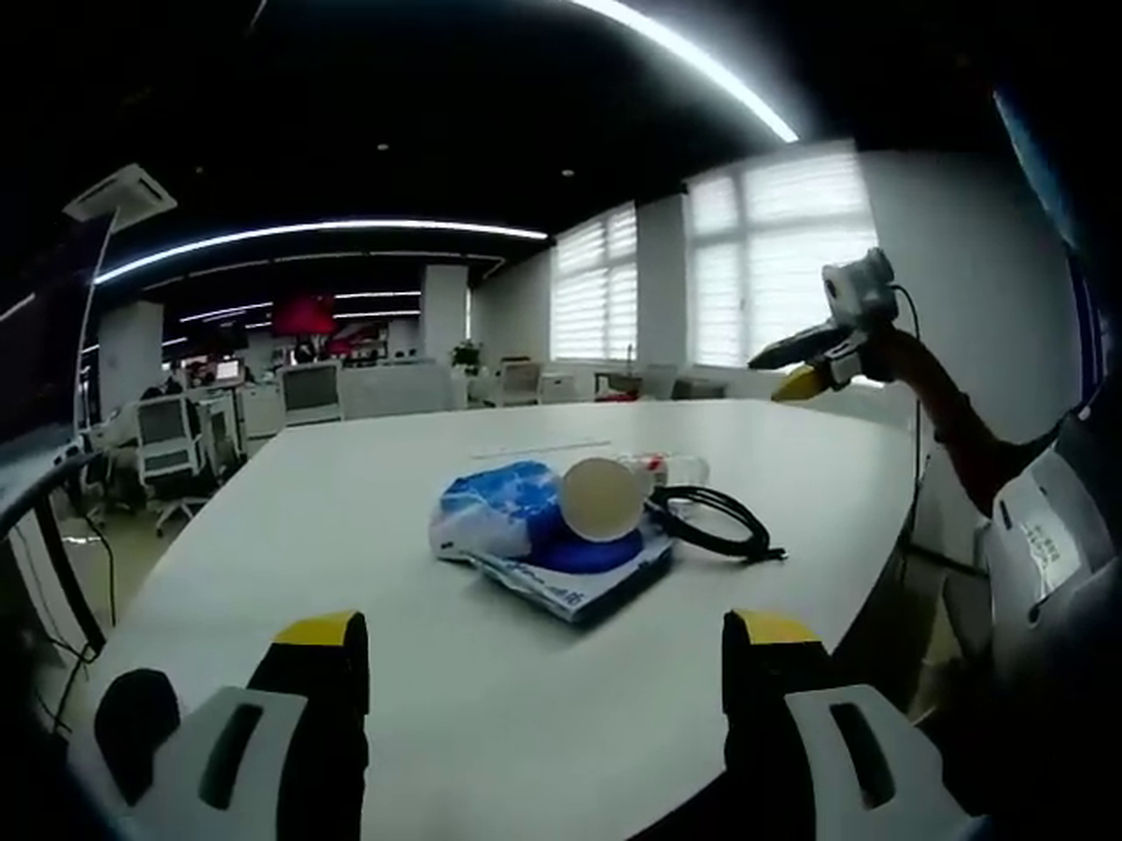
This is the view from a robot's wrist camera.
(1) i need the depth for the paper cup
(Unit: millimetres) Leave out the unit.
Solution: 307
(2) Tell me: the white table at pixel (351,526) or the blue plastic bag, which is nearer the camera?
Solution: blue plastic bag
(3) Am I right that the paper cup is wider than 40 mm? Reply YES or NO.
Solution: YES
